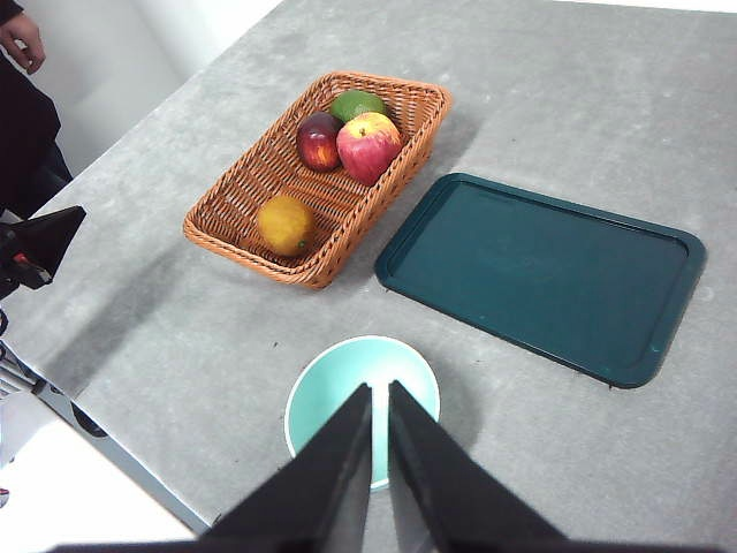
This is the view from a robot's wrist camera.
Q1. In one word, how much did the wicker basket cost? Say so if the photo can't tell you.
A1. Unknown

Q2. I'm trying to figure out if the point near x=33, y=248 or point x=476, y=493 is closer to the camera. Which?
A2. Point x=476, y=493

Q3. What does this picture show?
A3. It shows a gripper over a gray table with a basket of fruit, a dark tray and a pale mint bowl.

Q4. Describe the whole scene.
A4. A gray table holds a brown wicker basket with several pieces of fruit, a dark green rectangular tray and a light mint-colored bowl. Dark gripper fingers reach in from the bottom edge. Part of a person in dark clothing and a black device can be seen at the left.

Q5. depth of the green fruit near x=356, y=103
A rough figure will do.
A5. Approx. 61 centimeters

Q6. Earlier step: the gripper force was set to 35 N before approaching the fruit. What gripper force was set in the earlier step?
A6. It was 35 N.

